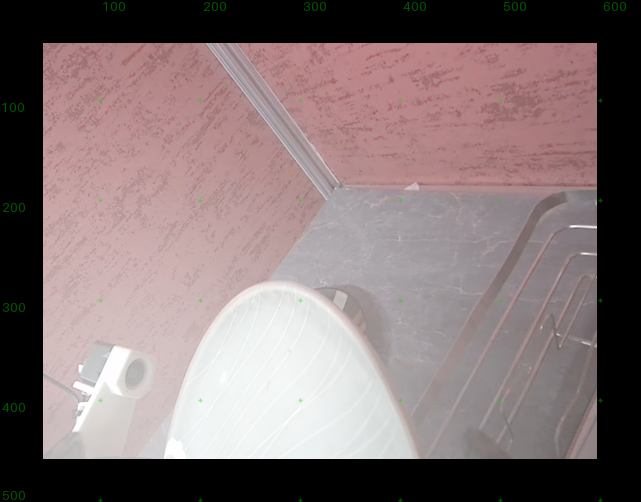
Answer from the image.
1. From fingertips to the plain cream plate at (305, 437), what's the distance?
7.6 centimeters
